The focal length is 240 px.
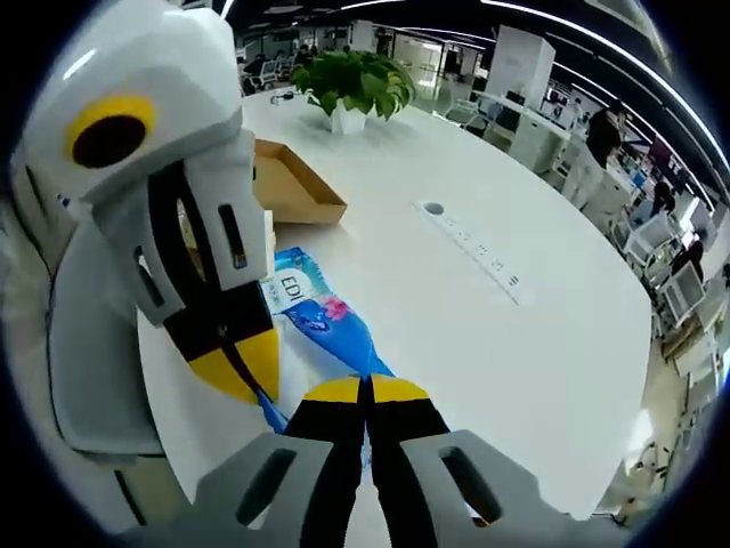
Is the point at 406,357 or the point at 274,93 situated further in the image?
the point at 274,93

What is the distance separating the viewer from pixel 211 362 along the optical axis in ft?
0.287

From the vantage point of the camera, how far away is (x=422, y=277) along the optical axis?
14.02 inches

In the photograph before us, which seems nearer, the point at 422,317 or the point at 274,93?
the point at 422,317

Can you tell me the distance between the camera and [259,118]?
2.693ft

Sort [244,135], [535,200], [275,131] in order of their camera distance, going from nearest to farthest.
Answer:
[244,135] → [535,200] → [275,131]

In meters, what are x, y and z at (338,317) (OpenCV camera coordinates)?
(-0.018, 0.031, 0.153)

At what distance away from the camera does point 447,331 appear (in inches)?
11.96

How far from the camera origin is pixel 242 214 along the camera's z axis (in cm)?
8.6

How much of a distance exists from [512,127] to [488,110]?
567 mm

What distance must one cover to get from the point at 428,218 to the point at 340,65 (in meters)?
0.476

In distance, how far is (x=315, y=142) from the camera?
63.5 cm

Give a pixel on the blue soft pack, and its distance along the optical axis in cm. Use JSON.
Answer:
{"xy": [331, 325], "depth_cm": 14.7}

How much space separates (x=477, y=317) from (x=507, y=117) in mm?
4844

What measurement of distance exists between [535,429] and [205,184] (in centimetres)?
41.1

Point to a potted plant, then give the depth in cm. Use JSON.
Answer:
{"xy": [353, 82], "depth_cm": 50.9}

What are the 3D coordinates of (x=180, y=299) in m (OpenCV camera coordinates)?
(-0.078, 0.013, 0.079)

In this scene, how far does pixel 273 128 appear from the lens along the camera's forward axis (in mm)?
722

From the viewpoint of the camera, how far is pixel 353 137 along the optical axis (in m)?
0.664
